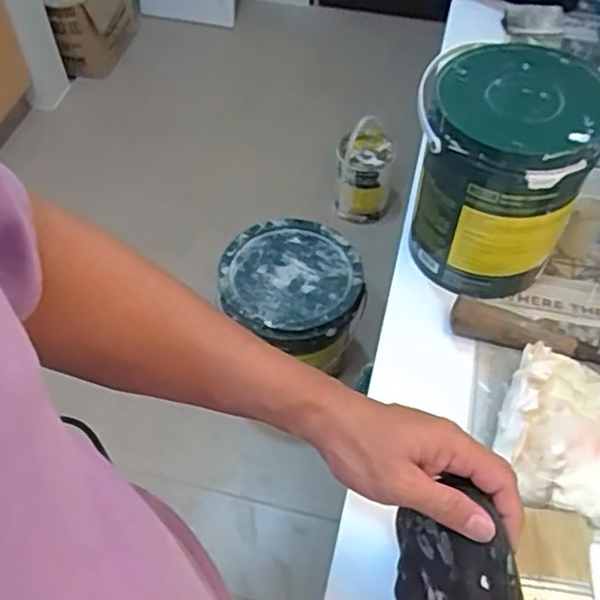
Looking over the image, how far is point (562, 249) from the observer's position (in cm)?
77.2

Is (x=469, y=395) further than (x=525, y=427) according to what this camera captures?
Yes

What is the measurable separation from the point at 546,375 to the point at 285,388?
0.320 meters

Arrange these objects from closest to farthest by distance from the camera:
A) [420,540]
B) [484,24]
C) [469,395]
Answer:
[420,540], [469,395], [484,24]

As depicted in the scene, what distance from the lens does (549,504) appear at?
57.8 cm

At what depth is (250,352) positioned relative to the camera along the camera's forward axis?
1.458 feet

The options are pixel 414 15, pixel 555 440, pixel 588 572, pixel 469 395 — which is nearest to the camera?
pixel 588 572

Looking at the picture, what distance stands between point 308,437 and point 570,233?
46.3cm

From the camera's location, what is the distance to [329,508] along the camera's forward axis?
1344mm

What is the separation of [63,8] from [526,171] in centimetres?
170.6

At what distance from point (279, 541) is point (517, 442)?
864mm

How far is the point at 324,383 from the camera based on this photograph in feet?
1.489

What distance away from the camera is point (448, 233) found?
70.3cm

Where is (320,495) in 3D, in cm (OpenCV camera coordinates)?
(4.3, 40.7, 135.8)

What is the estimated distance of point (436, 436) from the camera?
16.81 inches

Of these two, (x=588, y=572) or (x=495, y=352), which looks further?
(x=495, y=352)

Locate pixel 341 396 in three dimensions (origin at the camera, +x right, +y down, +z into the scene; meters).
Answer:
(0.028, 0.066, 0.449)

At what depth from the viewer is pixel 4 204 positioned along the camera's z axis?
303mm

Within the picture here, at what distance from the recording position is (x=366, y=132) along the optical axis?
1.723m

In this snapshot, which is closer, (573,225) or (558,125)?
(558,125)

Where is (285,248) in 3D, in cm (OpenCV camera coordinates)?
(-3.0, -10.6, 137.8)

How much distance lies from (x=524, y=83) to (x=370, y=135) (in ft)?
3.612

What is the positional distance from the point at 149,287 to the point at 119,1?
1.985 metres
